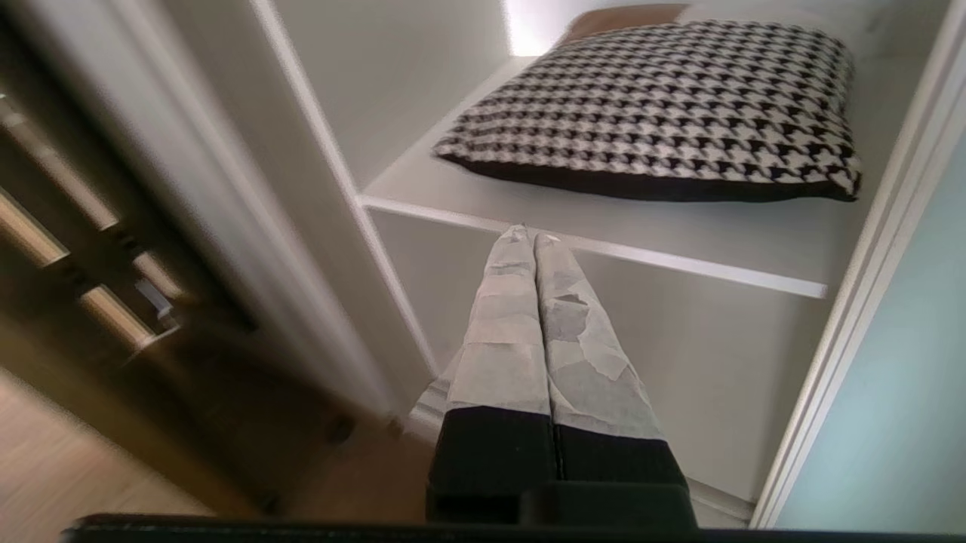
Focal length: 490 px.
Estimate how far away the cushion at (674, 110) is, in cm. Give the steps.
Real size ≈ 38.3 cm
Opposite edges: (466, 110), (846, 110)
Apparent size = 846 − 466 = 380 px
Distance = focal length × real size ÷ apparent size = 490 × 38.3 ÷ 380 = 49.4 cm
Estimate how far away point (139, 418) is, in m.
0.68
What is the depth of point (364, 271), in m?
0.79
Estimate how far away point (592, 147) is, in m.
0.49
